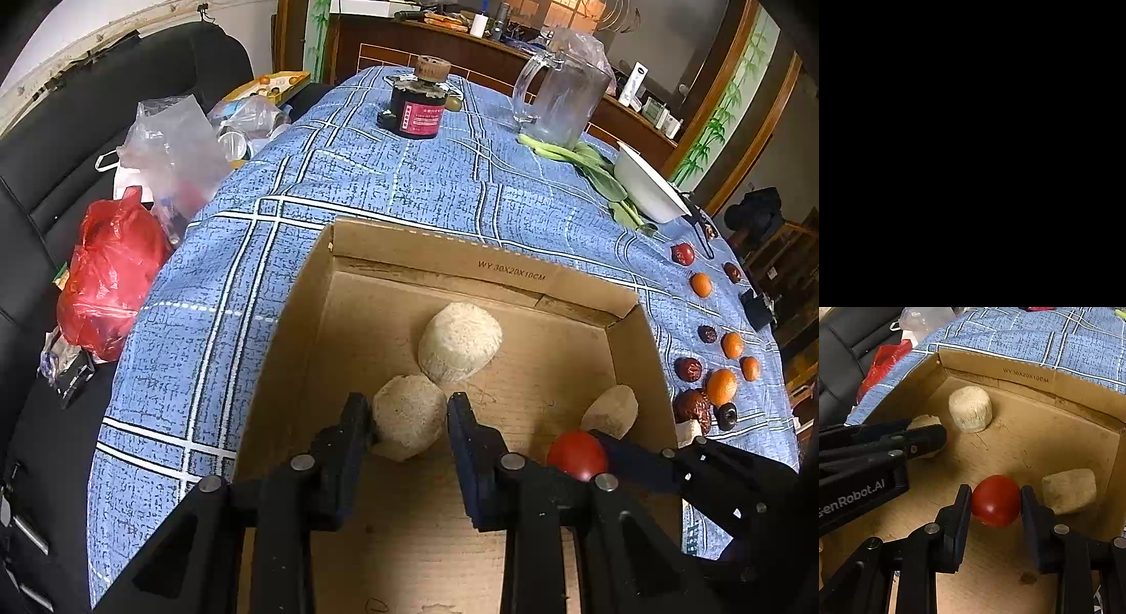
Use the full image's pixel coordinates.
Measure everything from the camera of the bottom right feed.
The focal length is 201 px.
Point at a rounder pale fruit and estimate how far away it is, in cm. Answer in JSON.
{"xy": [970, 409], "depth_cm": 15.2}
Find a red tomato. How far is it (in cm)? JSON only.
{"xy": [996, 500], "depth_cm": 10.7}
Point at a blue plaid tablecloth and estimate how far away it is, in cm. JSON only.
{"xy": [1095, 343], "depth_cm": 20.8}
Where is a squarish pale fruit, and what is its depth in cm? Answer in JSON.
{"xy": [1069, 490], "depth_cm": 11.1}
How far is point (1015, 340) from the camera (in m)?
0.224
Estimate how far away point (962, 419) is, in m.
0.158
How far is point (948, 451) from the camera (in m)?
0.166
